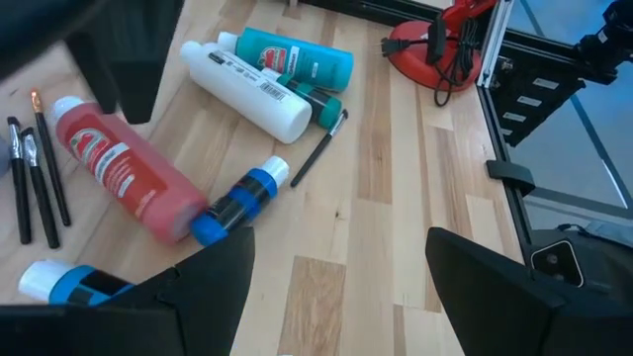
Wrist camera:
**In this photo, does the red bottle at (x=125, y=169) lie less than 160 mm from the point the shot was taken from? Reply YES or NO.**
NO

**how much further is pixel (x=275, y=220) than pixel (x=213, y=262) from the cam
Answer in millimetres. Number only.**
219

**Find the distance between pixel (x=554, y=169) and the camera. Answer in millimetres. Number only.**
1765

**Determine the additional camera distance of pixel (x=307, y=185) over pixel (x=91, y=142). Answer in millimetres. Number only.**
74

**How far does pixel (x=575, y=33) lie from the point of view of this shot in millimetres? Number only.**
2729

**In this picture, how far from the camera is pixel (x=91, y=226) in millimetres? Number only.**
258

